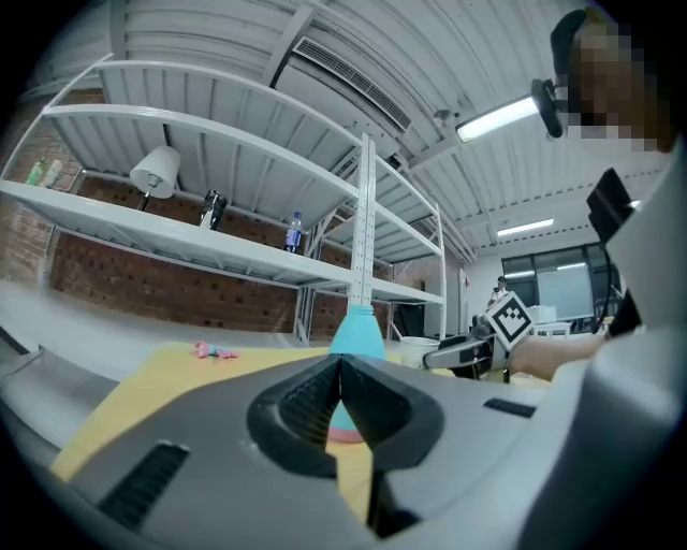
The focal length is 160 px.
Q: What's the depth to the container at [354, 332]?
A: About 15.9 cm.
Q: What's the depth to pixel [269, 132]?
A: About 77.3 cm.
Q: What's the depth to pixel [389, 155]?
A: About 152.5 cm.
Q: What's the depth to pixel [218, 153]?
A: About 51.1 cm.
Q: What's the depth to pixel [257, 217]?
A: About 100.0 cm.
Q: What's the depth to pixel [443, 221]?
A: About 258.6 cm.
